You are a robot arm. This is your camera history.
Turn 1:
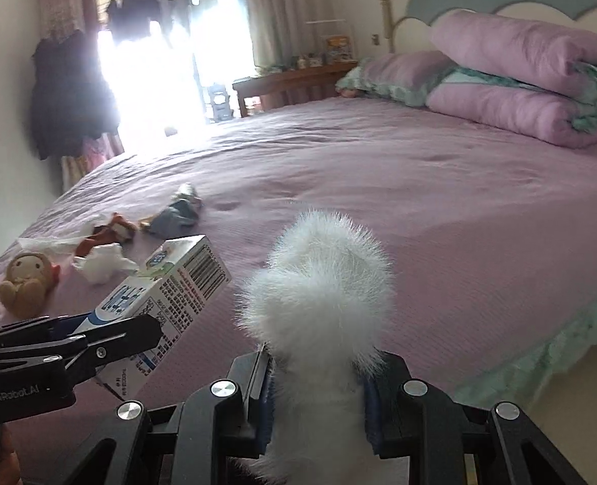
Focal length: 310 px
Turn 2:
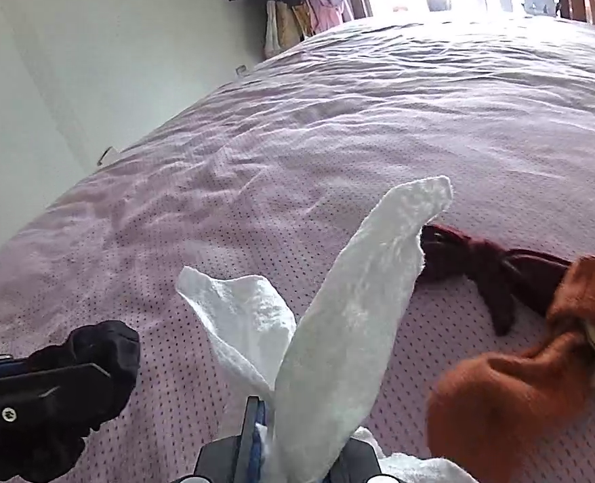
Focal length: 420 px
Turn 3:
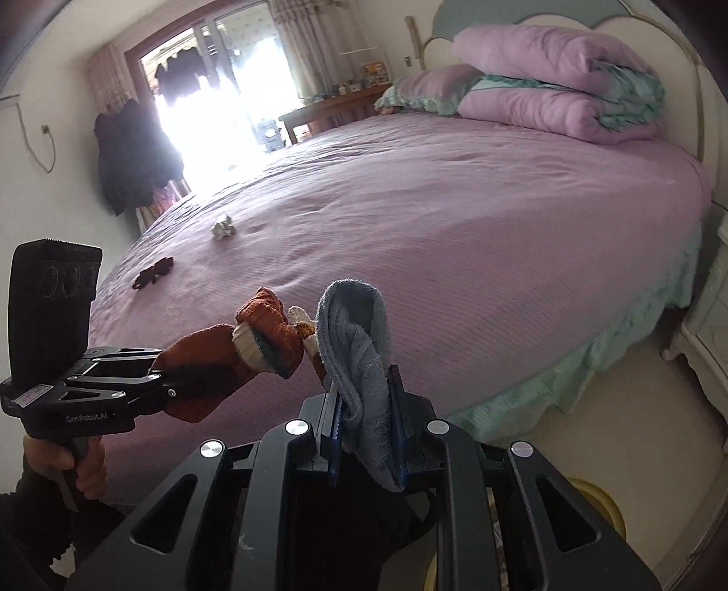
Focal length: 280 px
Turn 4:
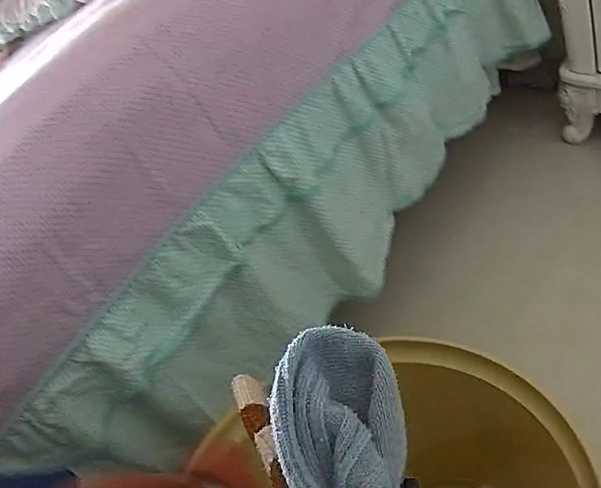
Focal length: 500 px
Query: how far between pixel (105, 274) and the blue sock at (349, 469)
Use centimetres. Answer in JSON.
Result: {"answer_cm": 31.5}
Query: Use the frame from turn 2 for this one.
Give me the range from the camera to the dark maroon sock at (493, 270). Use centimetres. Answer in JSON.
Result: {"answer_cm": 18.2}
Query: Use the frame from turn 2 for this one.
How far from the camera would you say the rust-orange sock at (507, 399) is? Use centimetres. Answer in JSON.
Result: {"answer_cm": 10.9}
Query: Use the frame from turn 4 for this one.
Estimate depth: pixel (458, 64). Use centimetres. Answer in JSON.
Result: {"answer_cm": 61.8}
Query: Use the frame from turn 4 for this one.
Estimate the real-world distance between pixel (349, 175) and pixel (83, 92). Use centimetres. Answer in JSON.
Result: {"answer_cm": 29.5}
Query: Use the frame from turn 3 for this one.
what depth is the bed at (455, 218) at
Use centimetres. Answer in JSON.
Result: {"answer_cm": 28.1}
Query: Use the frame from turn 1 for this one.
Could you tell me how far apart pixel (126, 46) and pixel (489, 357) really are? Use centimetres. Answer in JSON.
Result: {"answer_cm": 341.0}
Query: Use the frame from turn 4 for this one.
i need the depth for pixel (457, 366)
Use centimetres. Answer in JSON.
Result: {"answer_cm": 31.0}
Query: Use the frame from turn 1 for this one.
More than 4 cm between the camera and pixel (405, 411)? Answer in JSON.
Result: {"answer": true}
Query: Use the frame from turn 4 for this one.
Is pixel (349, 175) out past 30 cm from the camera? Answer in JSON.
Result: {"answer": true}
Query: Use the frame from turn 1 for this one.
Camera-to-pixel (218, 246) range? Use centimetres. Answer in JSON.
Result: {"answer_cm": 37.1}
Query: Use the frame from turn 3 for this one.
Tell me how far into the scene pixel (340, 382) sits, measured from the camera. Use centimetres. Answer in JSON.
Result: {"answer_cm": 10.1}
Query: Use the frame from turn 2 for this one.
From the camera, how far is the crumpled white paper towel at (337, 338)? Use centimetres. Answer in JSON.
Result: {"answer_cm": 9.6}
